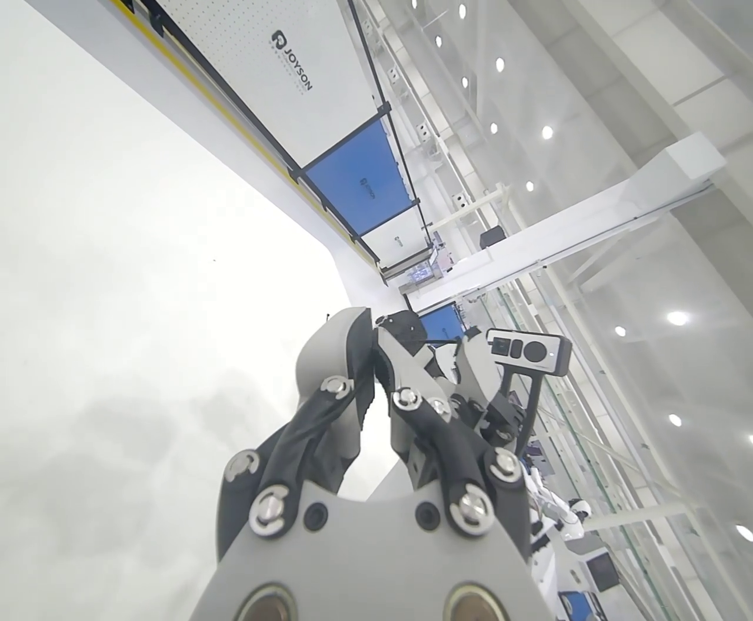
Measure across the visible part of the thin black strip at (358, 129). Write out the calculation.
Physical size ≈ 70.2 cm
Edges: (305, 171), (389, 105)
Size in pixels = √((389 - 305)² + (171 - 105)²) = 107 px
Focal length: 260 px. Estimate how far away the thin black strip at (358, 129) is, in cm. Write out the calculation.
Depth = focal length · physical size / size in pixels = 260 · 70.2 / 107 = 170.6 cm
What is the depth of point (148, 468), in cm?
18.4
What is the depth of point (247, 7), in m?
1.19
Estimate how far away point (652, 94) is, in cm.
253.8
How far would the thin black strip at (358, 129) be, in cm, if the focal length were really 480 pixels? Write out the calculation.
Depth = focal length · physical size / size in pixels = 480 · 70.2 / 107 = 314.9 cm
